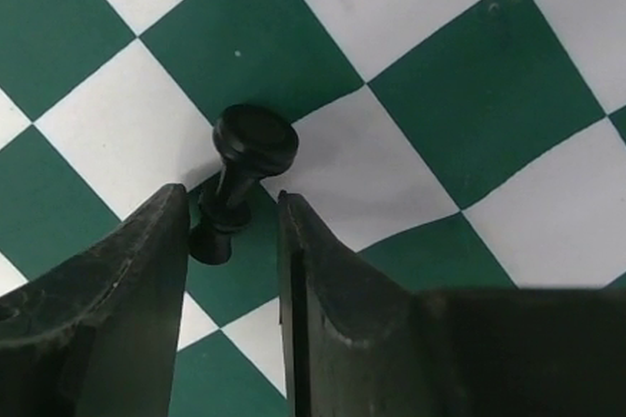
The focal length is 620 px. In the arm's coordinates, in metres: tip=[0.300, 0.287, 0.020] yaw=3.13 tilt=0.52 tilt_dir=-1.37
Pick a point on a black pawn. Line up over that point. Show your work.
Black pawn: at (254, 135)
Spot straight below the gripper: (230, 199)
Gap right in the image ≈ 0.007 m
Gap up in the image ≈ 0.020 m
Image right, in the arm's axes = (cos(yaw), sin(yaw)) = (cos(3.13), sin(3.13)) = (-1.000, 0.012)
Image up, in the arm's axes = (-sin(yaw), cos(yaw)) = (-0.012, -1.000)
Move = gap right · image right + gap up · image up = 0.007 · (-1.000, 0.012) + 0.020 · (-0.012, -1.000) = (-0.007, -0.020) m
Goal = tip + move = (0.300, 0.287) + (-0.007, -0.020) = (0.293, 0.267) m
Length of the move = √((-0.007)² + (-0.020)²) = 0.021 m
Lined up before the move (within 0.02 m)? 0.021 ≥ 0.02, so no
